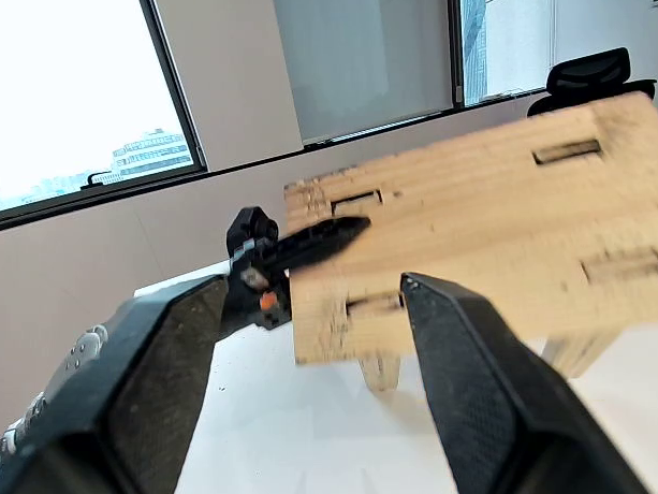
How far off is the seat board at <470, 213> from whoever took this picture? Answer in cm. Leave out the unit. 22.2
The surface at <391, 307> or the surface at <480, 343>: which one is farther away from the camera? surface at <391, 307>
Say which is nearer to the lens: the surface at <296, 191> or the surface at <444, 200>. surface at <444, 200>
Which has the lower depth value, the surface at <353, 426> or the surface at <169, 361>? surface at <169, 361>
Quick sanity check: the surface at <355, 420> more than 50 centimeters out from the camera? no
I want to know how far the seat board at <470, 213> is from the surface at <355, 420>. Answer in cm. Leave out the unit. 25.5
